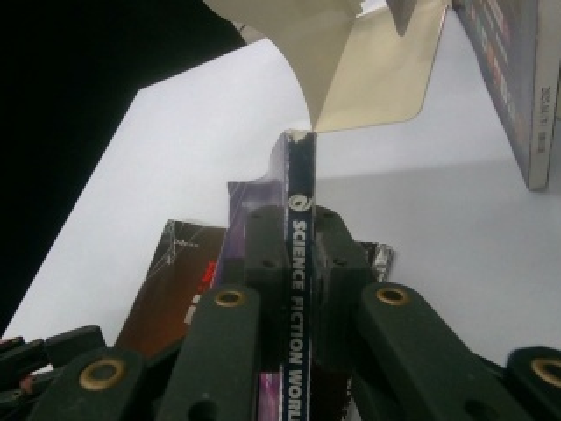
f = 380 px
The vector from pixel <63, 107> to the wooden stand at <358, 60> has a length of 1247 millimeters.
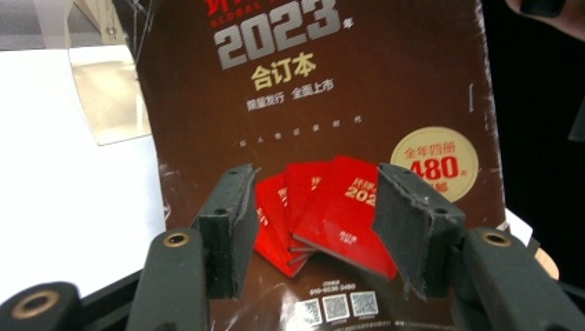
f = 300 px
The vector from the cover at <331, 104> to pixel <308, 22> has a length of 48 millimeters.
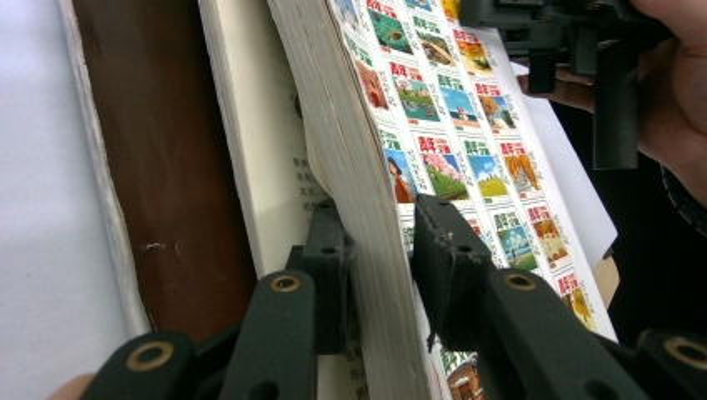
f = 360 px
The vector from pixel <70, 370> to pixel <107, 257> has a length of 27 millimeters.
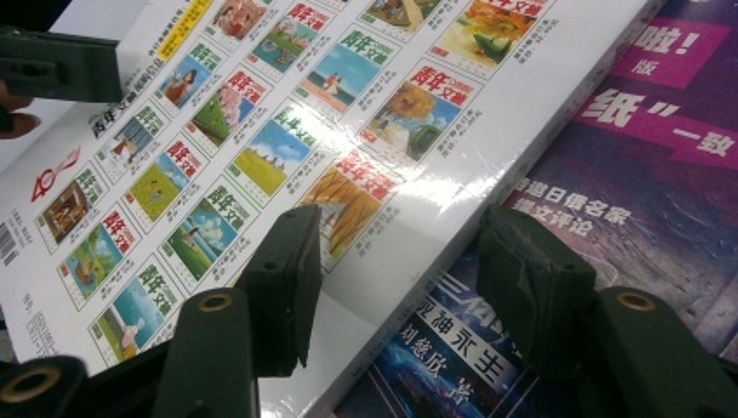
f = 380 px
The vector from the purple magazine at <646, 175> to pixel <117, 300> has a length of 182 millimeters.
